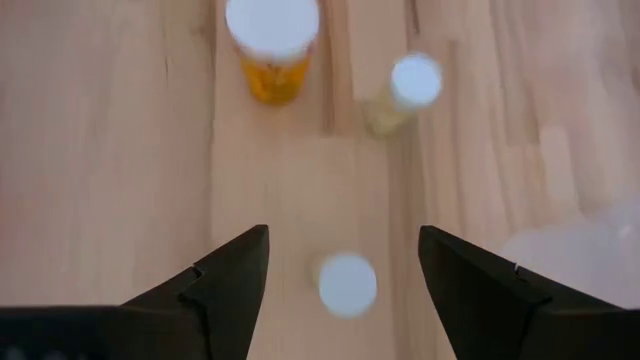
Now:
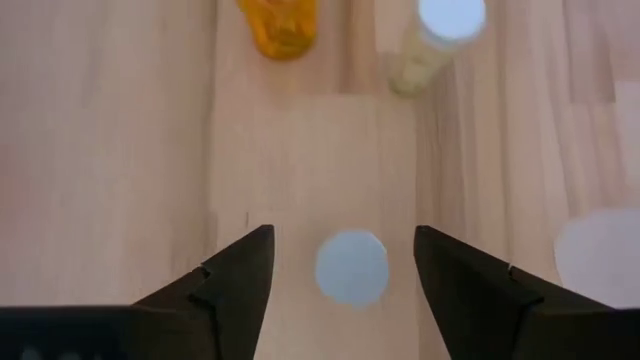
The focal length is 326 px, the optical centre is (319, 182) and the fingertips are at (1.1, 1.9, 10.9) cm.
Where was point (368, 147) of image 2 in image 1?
[349, 179]
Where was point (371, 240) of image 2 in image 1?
[356, 255]
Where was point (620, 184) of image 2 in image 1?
[547, 208]
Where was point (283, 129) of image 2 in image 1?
[276, 163]
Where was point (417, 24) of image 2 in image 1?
[390, 87]
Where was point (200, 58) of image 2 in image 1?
[199, 101]
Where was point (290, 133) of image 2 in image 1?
[282, 167]
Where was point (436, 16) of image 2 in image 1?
[404, 83]
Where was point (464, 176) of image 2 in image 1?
[428, 203]
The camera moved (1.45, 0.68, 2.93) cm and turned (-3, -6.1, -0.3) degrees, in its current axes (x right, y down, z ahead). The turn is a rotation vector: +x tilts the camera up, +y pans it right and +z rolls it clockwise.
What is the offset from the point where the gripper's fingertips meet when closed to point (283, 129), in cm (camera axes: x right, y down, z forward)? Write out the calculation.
Same point in image 1: (276, 163)
Lens distortion: small
With the camera's turn undone = (276, 163) rotated by (3, 6.1, 0.3) degrees = (311, 146)
Disparity in x = 311 - 283 = 28 px
Pixels from centre = 311 - 319 = -8 px
Depth = (focal length * move right - pixels from centre * move ahead) / disparity = (326 * 1.45 - (-8) * 2.93) / 28 = (472.7 - (-23.44)) / 28 = 496.14 / 28 = 17.7 cm
Right of the camera = (x - centre x) * depth / focal length = (283 - 319) * 17.7 / 326 = -2.0 cm
Down from the camera = (y - centre y) * depth / focal length = (129 - 182) * 17.7 / 326 = -2.9 cm
From the fingertips = (right, down, depth) - fingertips = (-2.0, -2.9, 17.7) - (1.1, 1.9, 10.9) = (-3.1, -4.8, 6.8) cm
Would closing now pinch that exact spot? no
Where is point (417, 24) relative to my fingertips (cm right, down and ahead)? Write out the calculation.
Same point in image 1: (390, 87)
Lens distortion: small
With the camera's turn undone = (390, 87) rotated by (3, 6.1, 0.3) degrees = (430, 65)
Disparity in y = 65 - 24 = 41 px
Pixels from centre = 65 - 182 = -117 px
Depth = (focal length * move down - pixels from centre * move ahead) / disparity = (326 * 0.68 - (-117) * 2.93) / 41 = (221.68 - (-342.81)) / 41 = 564.49 / 41 = 13.8 cm
Right of the camera = (x - centre x) * depth / focal length = (417 - 319) * 13.8 / 326 = 4.1 cm
Down from the camera = (y - centre y) * depth / focal length = (24 - 182) * 13.8 / 326 = -6.7 cm
From the fingertips = (right, down, depth) - fingertips = (4.1, -6.7, 13.8) - (1.1, 1.9, 10.9) = (3.0, -8.6, 2.9) cm
Would closing now pinch that exact spot? no
